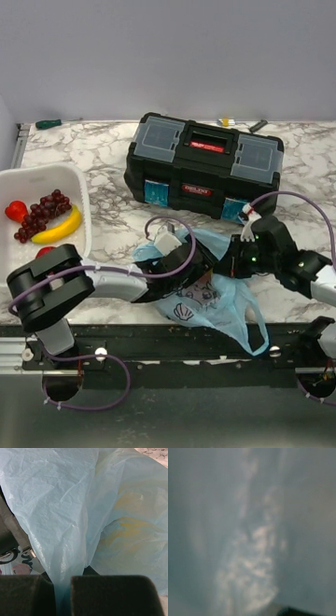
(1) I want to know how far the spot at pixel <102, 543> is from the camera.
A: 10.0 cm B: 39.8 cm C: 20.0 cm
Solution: C
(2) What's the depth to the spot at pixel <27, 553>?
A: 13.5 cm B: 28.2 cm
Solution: A
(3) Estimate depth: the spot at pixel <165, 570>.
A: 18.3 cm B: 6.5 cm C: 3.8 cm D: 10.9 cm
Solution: A
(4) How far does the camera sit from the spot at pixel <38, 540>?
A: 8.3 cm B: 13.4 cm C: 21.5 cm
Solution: A
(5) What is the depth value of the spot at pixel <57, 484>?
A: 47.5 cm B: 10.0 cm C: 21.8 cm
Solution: B
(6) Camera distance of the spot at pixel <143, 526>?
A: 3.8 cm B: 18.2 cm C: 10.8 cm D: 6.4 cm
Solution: B
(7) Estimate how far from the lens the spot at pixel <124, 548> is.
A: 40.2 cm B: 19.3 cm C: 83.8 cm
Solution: B
